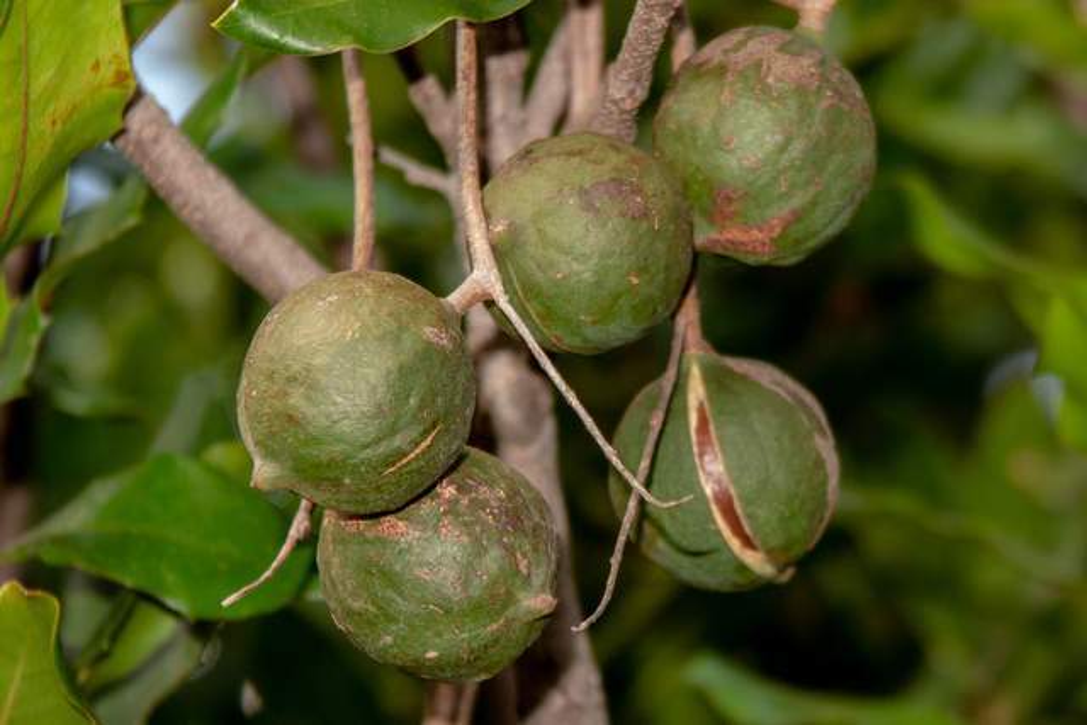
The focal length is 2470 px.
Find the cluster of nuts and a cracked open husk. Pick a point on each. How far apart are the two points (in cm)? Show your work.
Cluster of nuts: at (574, 292), depth ≈ 35.1 cm
Cracked open husk: at (732, 472), depth ≈ 37.0 cm
Gap across the image ≈ 3.6 cm
Depth gap = 37.0 - 35.1 = 1.9 cm
Total distance = sqrt(gap across the image^2 + depth gap^2) = sqrt(3.6^2 + 1.9^2) = 4.1 cm
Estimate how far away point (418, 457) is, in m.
0.34
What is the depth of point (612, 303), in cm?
35.3
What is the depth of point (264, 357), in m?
0.34
